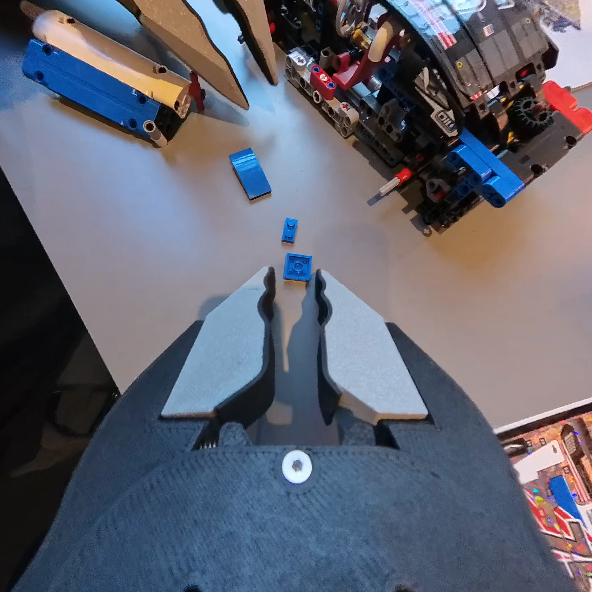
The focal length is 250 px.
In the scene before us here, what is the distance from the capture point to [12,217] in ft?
0.49

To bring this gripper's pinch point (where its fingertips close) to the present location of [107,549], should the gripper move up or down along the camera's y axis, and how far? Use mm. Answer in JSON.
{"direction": "down", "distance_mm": 54}

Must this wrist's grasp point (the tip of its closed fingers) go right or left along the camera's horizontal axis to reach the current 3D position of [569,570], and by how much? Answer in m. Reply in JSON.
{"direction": "right", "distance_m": 0.141}

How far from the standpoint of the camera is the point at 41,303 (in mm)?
150

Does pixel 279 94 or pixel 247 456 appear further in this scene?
pixel 279 94

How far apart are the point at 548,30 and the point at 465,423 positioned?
1.214ft

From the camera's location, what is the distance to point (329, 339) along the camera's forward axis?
8.8 cm

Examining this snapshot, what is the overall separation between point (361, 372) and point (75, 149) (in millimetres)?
225

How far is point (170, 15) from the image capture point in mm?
128

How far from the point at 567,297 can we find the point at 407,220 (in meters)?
0.12

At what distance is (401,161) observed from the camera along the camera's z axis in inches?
6.90

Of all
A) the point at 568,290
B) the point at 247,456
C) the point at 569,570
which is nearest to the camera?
the point at 247,456

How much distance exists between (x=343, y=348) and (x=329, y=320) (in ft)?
0.05

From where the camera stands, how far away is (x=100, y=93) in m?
0.16

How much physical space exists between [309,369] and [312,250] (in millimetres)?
74

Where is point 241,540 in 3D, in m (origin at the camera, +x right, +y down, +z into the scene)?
(-0.009, 0.040, 0.041)

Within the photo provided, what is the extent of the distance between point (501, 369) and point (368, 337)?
122 mm

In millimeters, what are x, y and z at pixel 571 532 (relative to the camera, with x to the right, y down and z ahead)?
(146, 126, 132)

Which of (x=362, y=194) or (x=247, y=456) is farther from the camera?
(x=362, y=194)

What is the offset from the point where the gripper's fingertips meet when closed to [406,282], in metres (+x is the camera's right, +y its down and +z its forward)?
(0.072, 0.005, 0.008)

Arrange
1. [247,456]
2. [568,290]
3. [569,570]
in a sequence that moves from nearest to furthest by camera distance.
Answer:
1. [247,456]
2. [569,570]
3. [568,290]

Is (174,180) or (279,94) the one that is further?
(279,94)

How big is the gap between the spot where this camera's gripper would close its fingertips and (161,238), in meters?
0.09

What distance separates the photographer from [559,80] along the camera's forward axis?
212mm

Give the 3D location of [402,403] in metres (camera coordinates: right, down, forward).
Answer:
(0.028, 0.029, 0.066)

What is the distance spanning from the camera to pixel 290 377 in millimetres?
141

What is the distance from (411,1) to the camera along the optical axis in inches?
4.72
